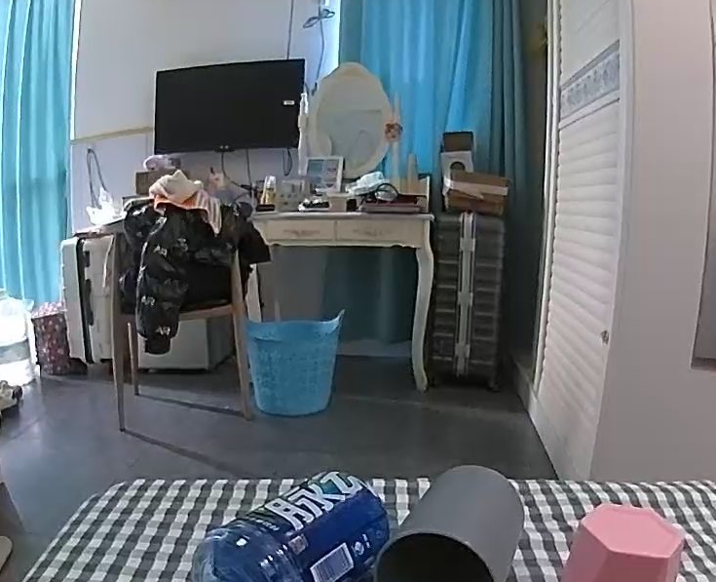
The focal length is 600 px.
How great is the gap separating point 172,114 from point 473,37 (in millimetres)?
1445

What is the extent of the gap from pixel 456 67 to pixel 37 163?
2295mm

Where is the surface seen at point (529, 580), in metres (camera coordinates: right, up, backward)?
(0.112, -0.182, -0.343)

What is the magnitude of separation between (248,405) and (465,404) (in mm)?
818

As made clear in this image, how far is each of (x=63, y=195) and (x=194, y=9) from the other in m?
1.234

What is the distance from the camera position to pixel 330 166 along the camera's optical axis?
268.4cm

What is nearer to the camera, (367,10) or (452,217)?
(452,217)

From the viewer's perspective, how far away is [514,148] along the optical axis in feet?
8.465

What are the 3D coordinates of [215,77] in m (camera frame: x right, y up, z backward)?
(-0.669, 1.062, -2.729)

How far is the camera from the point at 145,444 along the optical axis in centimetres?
185.3

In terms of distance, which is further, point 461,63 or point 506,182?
point 461,63

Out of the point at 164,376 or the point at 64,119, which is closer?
the point at 164,376

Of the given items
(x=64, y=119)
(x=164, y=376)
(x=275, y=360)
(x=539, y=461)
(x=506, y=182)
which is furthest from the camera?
(x=64, y=119)

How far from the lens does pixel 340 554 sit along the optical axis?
306 millimetres

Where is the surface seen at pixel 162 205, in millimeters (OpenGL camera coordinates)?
(-582, 281, -1746)

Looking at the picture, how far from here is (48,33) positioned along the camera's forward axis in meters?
2.962

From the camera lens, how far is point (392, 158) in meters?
2.681

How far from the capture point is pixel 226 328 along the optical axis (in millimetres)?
2664

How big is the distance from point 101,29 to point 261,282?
171.2 cm

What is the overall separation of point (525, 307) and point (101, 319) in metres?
1.870

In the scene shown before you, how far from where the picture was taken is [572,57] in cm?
170.4

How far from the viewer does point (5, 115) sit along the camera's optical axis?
304.8cm

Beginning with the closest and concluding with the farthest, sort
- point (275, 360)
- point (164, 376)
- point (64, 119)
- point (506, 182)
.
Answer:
point (275, 360), point (506, 182), point (164, 376), point (64, 119)
